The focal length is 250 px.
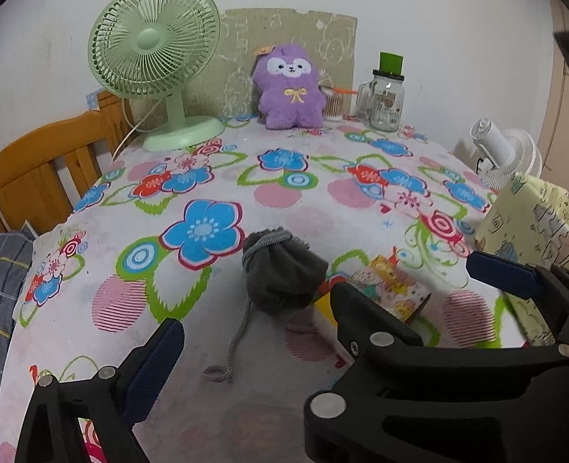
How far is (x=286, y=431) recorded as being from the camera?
0.106 meters

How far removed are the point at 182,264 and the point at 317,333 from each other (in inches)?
4.93

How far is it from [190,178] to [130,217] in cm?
9.9

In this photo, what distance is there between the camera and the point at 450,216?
10.29 inches

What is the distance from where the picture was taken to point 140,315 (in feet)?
0.525

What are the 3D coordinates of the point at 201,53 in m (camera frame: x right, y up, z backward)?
(-0.129, 0.286, -0.307)

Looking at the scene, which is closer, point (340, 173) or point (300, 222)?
point (300, 222)

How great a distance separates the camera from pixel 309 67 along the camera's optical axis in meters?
0.453

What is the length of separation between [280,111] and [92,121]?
1.525 feet

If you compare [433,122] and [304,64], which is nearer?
[304,64]

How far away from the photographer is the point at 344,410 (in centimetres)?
4.4

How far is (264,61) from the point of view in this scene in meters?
0.445

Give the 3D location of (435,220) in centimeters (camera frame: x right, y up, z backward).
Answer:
(17.7, 1.6, -25.5)

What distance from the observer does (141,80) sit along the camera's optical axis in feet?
0.953

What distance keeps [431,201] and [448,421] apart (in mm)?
306

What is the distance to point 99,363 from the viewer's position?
124mm

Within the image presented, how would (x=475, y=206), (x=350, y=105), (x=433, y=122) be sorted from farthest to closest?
(x=433, y=122), (x=350, y=105), (x=475, y=206)
